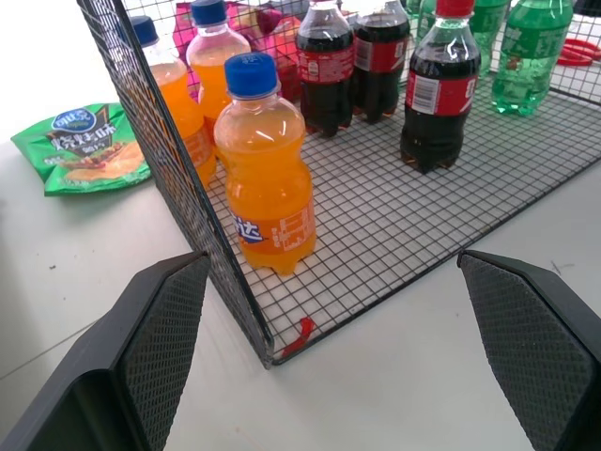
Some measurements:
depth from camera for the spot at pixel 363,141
approximately 16.8 in
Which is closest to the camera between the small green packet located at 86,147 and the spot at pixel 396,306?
the spot at pixel 396,306
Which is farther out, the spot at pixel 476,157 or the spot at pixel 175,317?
the spot at pixel 476,157
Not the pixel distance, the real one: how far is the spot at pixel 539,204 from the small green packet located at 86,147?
approximately 19.5 in
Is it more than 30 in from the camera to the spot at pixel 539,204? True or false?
false
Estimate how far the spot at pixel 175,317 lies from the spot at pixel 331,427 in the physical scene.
approximately 6.6 in
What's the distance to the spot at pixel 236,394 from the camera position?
approximately 9.0 in
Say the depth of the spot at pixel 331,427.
approximately 8.2 in
